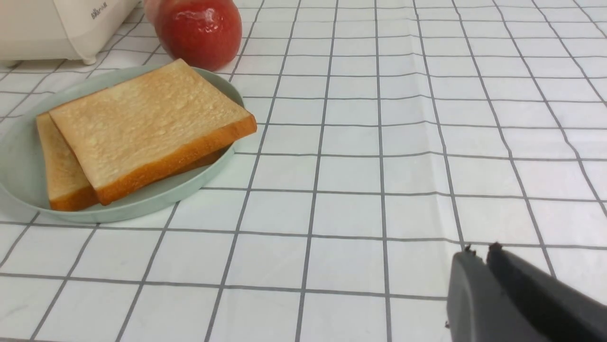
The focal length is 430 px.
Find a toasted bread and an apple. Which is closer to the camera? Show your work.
Toasted bread: at (142, 123), depth ≈ 31.1 cm
Apple: at (199, 31), depth ≈ 38.7 cm
Compare the depths: 31.1 < 38.7
Closer to the camera: toasted bread
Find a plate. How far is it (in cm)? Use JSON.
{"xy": [19, 190], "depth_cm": 30.6}
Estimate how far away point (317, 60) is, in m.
0.44
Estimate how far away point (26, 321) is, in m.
0.24
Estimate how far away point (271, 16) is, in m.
0.53
